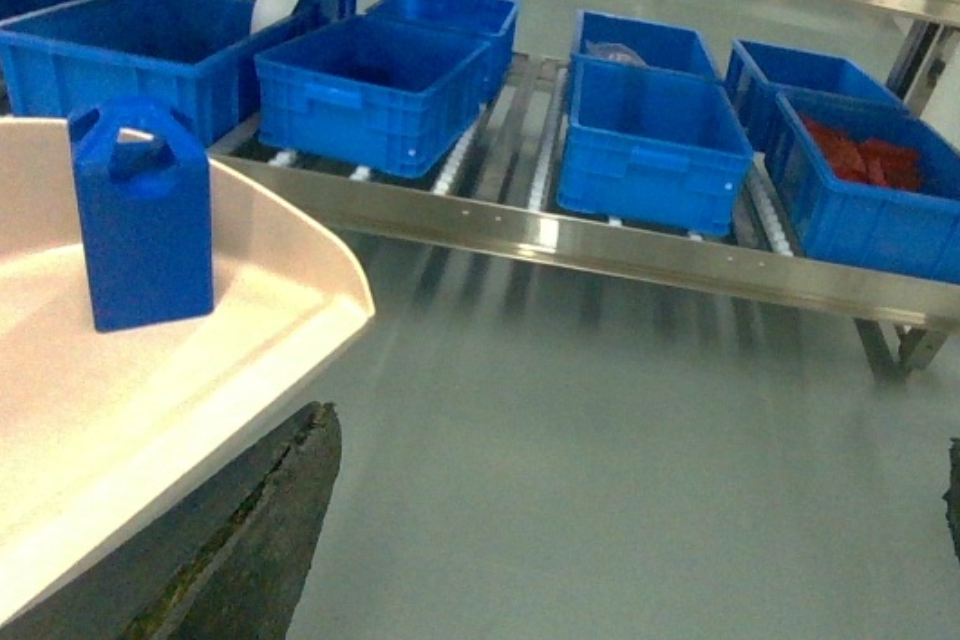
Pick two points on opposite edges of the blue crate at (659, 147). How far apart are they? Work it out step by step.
Physical size ~ 31.4 cm
Edge pixels: (569, 132), (749, 163)
Size in pixels = sqrt((749 - 569)**2 + (163 - 132)**2) = 183 px
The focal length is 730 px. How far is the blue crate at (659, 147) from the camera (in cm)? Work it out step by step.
Distance = focal length * physical size / size in pixels = 730 * 31.4 / 183 = 125.3 cm
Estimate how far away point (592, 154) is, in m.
1.254
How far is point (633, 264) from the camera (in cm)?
129.1
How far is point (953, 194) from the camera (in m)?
1.442
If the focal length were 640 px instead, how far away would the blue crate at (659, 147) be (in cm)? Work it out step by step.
Distance = focal length * physical size / size in pixels = 640 * 31.4 / 183 = 109.8 cm
